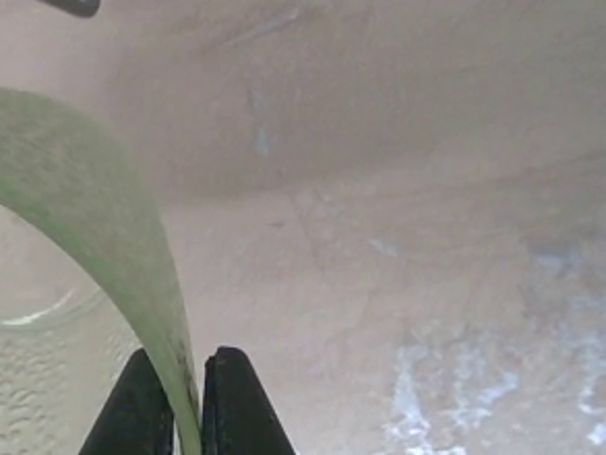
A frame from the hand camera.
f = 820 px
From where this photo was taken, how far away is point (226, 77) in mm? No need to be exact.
234 millimeters.

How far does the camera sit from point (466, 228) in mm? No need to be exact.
219 millimeters.

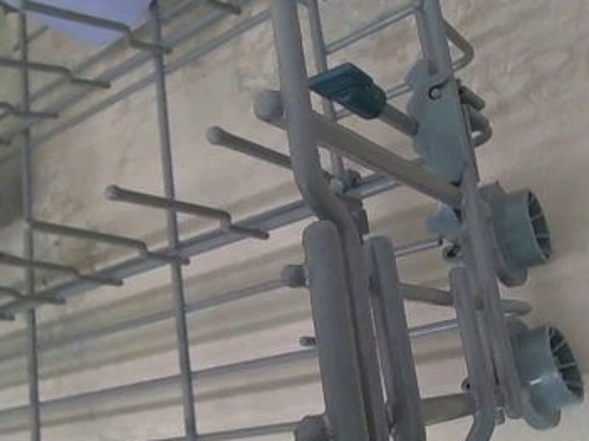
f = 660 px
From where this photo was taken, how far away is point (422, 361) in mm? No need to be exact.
254 millimeters.

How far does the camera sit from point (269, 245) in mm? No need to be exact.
307 millimeters.

